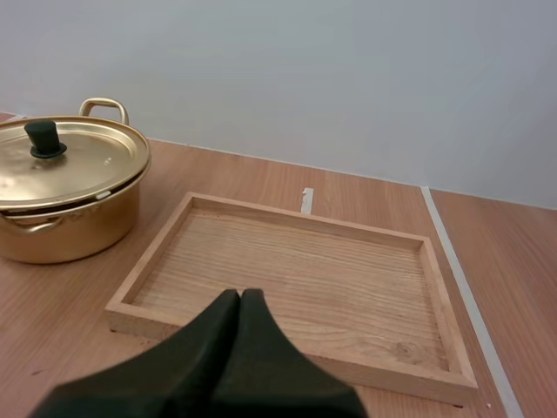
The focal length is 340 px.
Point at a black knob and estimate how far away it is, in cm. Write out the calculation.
Location: (41, 131)
Endpoints: (41, 120), (50, 158)
Apparent span = √((50 − 41)² + (158 − 120)²) = 39 px
Real span ≈ 3.2 cm
Depth = focal length × real span / apparent span = 340 × 3.2 / 39 = 27.9 cm
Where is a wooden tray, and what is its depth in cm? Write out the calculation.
Location: (357, 295)
Endpoints: (139, 261), (456, 324)
Apparent span = √((456 − 139)² + (324 − 261)²) = 323 px
Real span ≈ 25.9 cm
Depth = focal length × real span / apparent span = 340 × 25.9 / 323 = 27.3 cm
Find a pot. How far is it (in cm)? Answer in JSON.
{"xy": [72, 170], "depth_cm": 28.2}
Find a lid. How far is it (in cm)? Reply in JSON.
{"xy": [43, 174], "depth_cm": 27.0}
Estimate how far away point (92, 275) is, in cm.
28.8
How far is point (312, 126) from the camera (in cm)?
46.0
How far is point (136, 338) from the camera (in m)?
0.247
